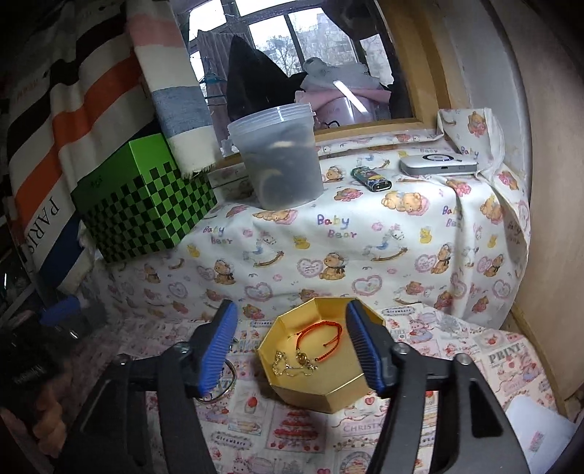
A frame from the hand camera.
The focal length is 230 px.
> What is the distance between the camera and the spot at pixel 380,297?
10.1 in, roughly.
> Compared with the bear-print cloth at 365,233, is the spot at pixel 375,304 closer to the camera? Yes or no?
no
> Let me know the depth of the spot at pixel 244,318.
Somewhere near 12.1 in.
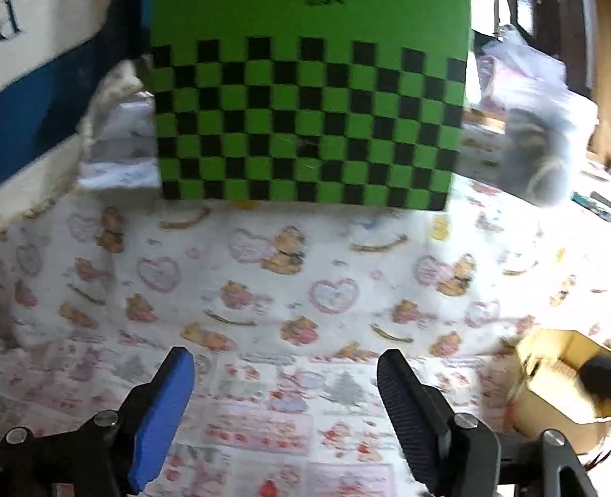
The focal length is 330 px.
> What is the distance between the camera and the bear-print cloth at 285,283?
9.4 in, roughly.
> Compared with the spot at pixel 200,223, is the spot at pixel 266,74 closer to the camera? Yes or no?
yes
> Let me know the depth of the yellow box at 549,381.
Somewhere near 9.2 in.
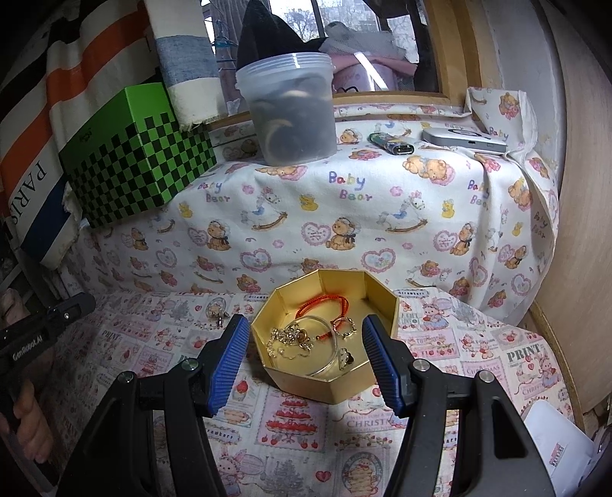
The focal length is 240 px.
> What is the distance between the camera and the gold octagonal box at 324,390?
5.7 in, roughly.
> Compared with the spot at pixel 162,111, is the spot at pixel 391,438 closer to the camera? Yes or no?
yes
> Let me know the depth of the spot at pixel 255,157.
Somewhere near 10.8 in.
